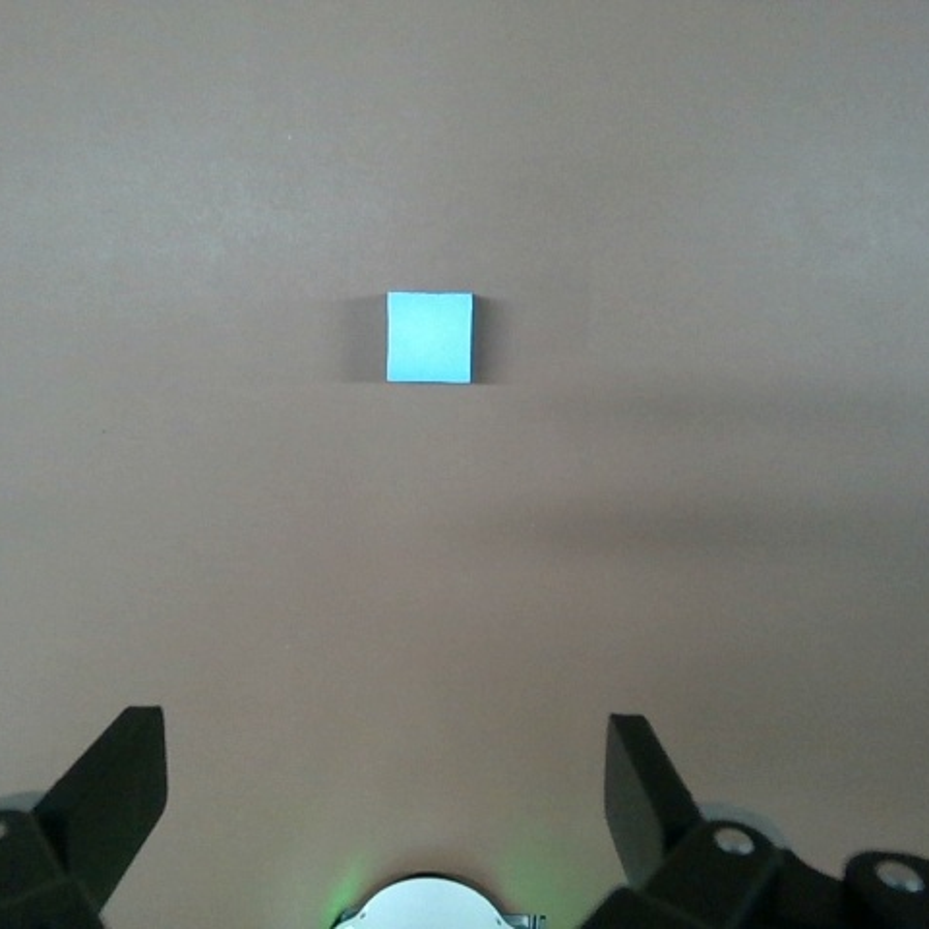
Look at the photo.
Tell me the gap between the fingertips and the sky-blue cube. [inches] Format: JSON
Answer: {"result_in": 15.4}
